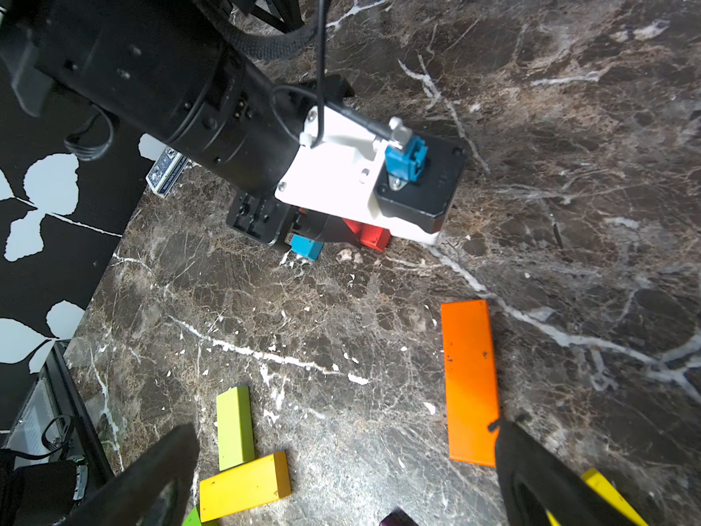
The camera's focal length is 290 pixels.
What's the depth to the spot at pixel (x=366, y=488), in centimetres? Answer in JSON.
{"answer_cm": 20.4}
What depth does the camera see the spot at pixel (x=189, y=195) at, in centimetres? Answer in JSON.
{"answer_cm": 45.7}
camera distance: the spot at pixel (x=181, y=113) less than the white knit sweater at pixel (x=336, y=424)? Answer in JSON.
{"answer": null}
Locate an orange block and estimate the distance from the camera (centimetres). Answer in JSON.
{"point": [469, 383], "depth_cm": 18.3}
